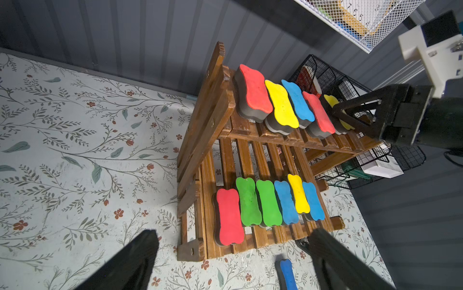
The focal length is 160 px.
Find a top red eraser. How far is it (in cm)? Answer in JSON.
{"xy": [323, 122], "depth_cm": 22.7}
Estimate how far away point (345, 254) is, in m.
0.071
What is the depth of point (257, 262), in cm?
37.8
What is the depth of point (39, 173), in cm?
29.1
